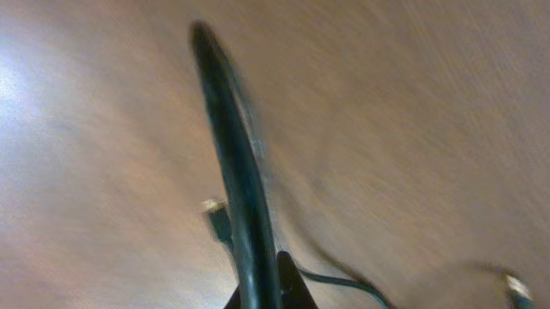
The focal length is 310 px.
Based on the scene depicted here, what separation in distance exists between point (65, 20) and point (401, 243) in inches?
12.28

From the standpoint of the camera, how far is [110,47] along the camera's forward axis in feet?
0.750

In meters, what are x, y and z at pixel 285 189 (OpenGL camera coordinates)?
(0.008, -0.028, -0.247)

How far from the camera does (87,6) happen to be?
0.738 feet

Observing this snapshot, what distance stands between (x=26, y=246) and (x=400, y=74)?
0.321 m

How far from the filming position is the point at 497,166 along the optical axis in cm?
25.8

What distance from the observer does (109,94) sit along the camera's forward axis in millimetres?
232

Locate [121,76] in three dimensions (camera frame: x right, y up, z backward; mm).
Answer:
(-114, 58, -231)

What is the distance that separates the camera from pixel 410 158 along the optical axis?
0.826 feet

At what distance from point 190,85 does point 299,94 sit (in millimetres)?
83

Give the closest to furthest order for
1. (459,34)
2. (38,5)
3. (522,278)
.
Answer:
(38,5) → (459,34) → (522,278)

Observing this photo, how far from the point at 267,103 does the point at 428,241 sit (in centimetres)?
17.8

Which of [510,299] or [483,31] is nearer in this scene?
[483,31]

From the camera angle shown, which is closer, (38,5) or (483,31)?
(38,5)

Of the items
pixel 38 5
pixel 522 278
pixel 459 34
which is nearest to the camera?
pixel 38 5

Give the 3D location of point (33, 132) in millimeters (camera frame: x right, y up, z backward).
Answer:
(-178, 17, -230)

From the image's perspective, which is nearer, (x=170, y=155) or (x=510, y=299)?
(x=170, y=155)

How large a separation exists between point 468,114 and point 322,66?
128mm

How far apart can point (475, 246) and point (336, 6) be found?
9.18 inches

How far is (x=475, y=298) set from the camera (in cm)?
26.8

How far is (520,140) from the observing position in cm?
25.7

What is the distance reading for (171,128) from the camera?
23.7 centimetres

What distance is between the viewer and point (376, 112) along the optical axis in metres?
0.246
